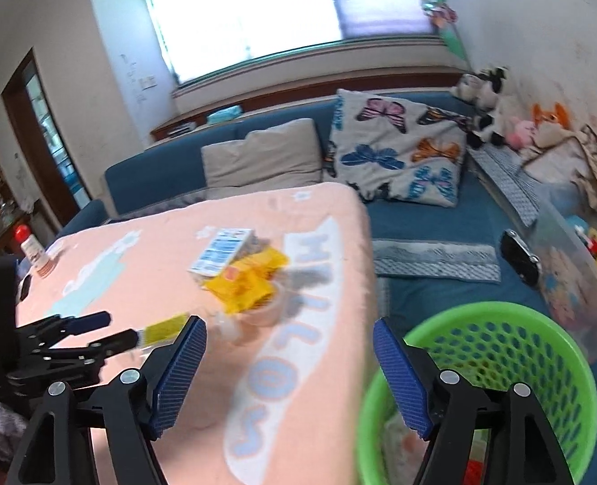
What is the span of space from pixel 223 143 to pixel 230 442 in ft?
4.251

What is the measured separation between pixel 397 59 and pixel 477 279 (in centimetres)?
157.0

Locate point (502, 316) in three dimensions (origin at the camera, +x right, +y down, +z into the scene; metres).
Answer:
(0.234, 0.082, 0.244)

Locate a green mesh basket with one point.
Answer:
(503, 357)

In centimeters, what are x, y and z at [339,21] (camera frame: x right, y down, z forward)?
(29.6, -151.9, 143.5)

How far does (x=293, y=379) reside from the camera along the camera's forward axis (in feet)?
0.878

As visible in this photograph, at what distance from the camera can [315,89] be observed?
4.399 ft

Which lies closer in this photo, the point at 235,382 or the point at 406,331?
the point at 235,382

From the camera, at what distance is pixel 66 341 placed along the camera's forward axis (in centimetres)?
37.0

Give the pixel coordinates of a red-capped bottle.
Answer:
(32, 245)

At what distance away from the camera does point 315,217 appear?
1.630ft

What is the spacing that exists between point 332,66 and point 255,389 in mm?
1899

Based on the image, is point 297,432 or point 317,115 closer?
point 297,432

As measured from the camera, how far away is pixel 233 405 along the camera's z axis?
0.830ft

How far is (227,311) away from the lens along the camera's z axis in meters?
0.298

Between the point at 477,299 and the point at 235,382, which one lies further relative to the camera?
the point at 477,299

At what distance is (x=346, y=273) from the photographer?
371mm

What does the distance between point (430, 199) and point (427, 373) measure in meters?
0.985

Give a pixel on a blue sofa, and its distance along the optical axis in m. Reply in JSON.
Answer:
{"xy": [421, 236], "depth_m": 0.837}

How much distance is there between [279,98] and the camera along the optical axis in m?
1.396
